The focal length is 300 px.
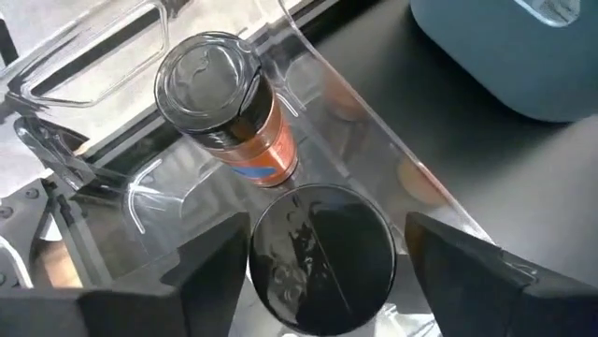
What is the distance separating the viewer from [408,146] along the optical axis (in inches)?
8.32

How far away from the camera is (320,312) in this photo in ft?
0.293

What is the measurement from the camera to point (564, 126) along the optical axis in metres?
0.200

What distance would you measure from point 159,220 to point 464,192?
214 mm

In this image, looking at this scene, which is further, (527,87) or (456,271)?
(527,87)

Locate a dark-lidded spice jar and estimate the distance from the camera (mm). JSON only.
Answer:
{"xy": [322, 257], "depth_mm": 93}

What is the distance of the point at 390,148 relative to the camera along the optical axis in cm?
21.3

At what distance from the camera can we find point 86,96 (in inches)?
6.45

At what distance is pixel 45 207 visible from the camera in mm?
213

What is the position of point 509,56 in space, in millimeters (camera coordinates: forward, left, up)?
(168, -117, 64)

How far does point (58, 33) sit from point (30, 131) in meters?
0.114

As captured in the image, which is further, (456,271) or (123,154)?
(123,154)

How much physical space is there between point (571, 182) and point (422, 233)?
169 millimetres

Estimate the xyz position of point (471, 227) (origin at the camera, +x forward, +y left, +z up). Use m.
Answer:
(0.194, -0.109, -0.036)

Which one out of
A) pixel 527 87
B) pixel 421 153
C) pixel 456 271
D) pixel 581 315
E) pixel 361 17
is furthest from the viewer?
pixel 361 17

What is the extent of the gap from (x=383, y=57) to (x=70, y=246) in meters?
0.264

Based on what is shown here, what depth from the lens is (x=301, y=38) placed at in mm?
233

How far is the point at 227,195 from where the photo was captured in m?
0.217
